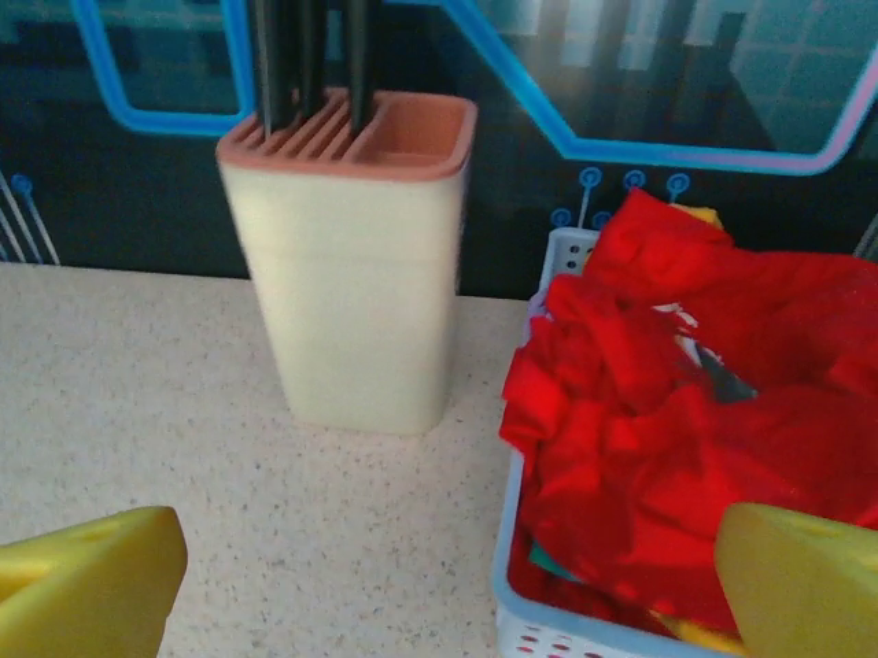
Query: How much does the wrist need to advance for the fingertips to be even with the red cloth at pixel (638,462)?
A. 0.14 m B. 0.29 m
Result: A. 0.14 m
Query: How far is the red cloth at pixel (638,462) laterally from where the fingertips are?
A. left: 0.09 m B. right: 0.09 m
Result: B. right: 0.09 m
